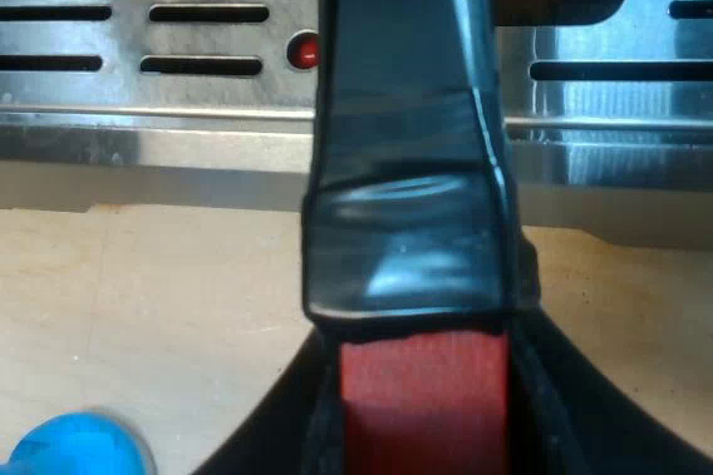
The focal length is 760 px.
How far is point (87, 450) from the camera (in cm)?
23.7
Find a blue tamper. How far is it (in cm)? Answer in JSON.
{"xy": [75, 443], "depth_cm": 23.8}
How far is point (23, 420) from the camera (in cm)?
26.3
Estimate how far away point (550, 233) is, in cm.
23.9
